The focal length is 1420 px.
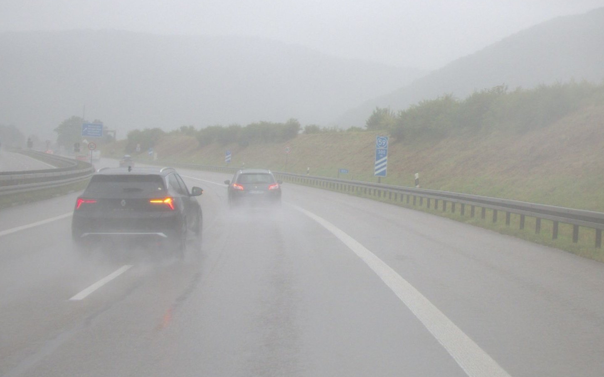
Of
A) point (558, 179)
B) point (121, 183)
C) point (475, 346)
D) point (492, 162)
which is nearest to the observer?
point (475, 346)

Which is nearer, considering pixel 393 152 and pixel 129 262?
pixel 129 262

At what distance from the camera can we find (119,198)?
860 inches

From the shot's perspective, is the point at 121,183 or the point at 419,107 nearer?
the point at 121,183

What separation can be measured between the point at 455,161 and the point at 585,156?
2148 cm

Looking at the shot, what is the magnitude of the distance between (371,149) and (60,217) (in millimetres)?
55940

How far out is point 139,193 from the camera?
71.6 feet

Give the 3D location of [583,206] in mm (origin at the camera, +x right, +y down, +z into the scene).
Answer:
(8590, 548, 43388)

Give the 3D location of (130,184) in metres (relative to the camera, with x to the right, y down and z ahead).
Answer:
(-2.61, -0.07, 21.82)

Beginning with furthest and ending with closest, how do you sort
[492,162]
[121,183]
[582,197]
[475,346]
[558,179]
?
[492,162] → [558,179] → [582,197] → [121,183] → [475,346]

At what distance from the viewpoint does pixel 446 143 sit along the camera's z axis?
76673mm

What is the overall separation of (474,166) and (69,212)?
55.7 metres

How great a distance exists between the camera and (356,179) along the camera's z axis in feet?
253

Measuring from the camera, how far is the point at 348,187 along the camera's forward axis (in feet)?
253

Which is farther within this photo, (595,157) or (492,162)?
(492,162)

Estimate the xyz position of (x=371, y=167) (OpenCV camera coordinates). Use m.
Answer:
(3.78, -1.14, 76.90)

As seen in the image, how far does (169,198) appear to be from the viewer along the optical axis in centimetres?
2189

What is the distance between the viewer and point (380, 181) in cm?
7700

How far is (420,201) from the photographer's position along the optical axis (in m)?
76.9

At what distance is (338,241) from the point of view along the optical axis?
77124 millimetres

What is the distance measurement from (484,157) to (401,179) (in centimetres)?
465

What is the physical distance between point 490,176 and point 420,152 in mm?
10576

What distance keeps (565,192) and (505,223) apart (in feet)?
42.0
